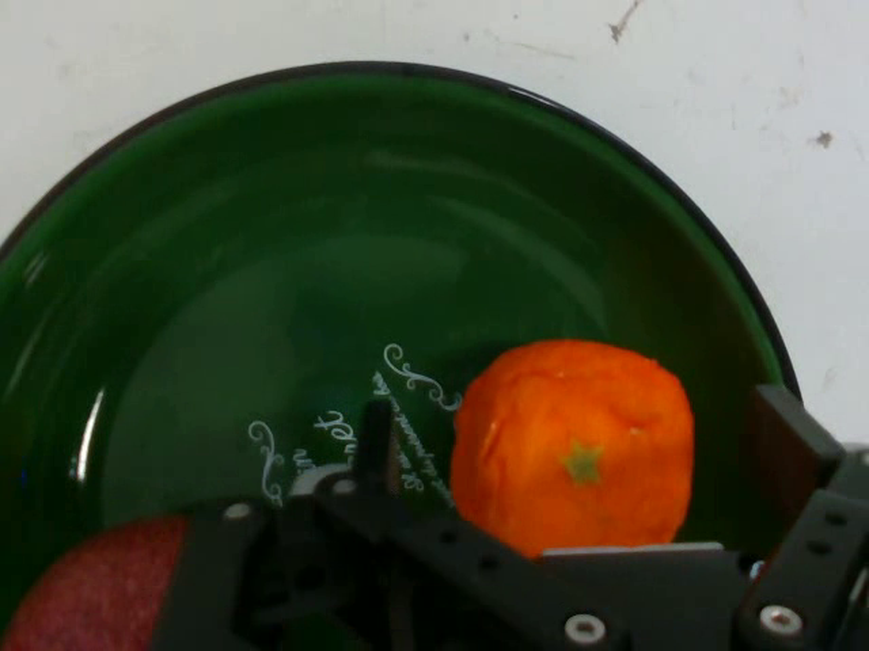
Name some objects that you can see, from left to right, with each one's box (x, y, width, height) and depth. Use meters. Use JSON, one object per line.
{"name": "green bowl", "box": [0, 64, 798, 559], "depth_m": 0.236}
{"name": "red fruit", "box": [0, 517, 186, 134], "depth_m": 0.176}

